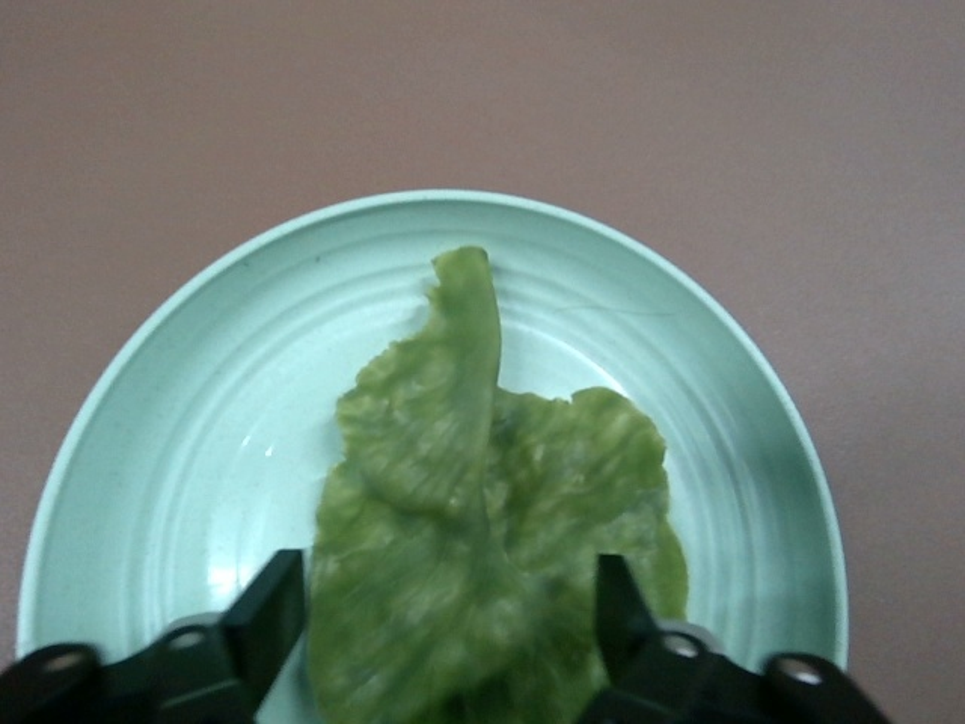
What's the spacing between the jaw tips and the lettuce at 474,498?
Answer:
approximately 34 mm
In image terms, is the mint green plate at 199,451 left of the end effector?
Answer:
yes
